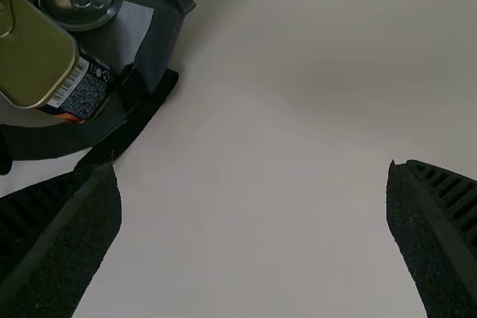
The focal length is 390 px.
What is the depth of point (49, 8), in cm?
26.3
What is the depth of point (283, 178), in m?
0.249
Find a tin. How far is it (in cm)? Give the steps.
Pixel: (20, 47)
Endpoints: (4, 95), (60, 28)
Apparent size = sqrt((60 - 4)^2 + (95 - 28)^2) = 87 px
Actual size ≈ 5.6 cm
Depth = focal length * actual size / apparent size = 390 * 5.6 / 87 = 25.1 cm
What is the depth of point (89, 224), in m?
0.097
